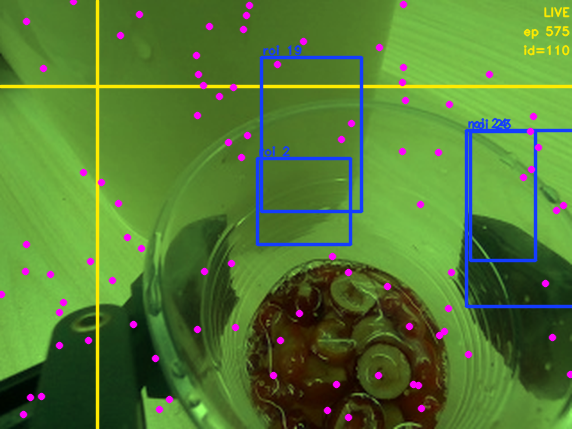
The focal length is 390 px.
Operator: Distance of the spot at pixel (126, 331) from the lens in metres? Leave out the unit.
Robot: 0.064
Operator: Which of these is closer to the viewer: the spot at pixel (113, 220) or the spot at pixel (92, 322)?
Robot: spot at pixel (92, 322)
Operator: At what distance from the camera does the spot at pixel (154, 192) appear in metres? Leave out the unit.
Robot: 0.144
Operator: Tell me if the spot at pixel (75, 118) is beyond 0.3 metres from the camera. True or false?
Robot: false
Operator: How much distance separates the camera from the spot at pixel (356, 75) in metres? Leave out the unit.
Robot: 0.138
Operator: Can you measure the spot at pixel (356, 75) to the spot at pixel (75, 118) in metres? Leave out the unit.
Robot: 0.093
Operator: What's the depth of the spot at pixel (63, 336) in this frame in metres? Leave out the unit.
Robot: 0.063
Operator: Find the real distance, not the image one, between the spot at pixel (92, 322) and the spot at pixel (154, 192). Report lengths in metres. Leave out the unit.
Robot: 0.083
